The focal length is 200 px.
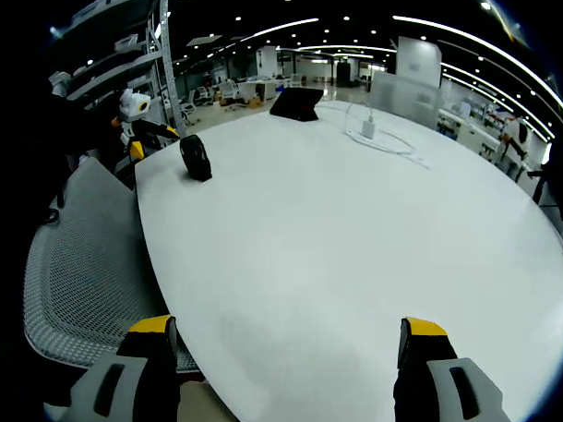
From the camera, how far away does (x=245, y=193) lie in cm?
33.0

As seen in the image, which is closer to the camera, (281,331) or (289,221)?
(281,331)

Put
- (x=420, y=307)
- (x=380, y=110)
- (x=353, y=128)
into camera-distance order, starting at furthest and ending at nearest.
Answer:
(x=380, y=110)
(x=353, y=128)
(x=420, y=307)

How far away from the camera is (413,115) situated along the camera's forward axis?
857 millimetres

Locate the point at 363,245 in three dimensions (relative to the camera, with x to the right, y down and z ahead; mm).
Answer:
(105, 43, 234)

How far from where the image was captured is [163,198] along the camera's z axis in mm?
341

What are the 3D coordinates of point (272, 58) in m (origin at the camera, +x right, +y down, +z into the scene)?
(-0.273, -4.088, 4.068)

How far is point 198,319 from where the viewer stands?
170 millimetres

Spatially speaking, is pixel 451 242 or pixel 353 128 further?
pixel 353 128

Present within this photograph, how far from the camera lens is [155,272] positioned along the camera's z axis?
21.4 cm

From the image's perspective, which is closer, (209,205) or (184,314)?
(184,314)

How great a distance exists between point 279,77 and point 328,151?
486.0cm

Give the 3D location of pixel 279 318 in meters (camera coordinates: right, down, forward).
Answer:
(-0.003, 0.105, 0.172)

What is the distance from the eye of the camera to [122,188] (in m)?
0.349

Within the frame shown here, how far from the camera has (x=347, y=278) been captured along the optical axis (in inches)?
7.92

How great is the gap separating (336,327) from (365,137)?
0.532 metres

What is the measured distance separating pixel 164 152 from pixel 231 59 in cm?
545.0

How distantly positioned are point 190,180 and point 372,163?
0.397m

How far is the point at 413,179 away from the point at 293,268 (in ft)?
1.093

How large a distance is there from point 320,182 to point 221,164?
0.226 m

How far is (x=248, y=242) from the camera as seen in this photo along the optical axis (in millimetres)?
249

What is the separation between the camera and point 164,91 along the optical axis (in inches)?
36.86

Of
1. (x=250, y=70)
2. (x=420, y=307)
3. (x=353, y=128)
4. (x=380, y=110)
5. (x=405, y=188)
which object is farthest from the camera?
(x=250, y=70)
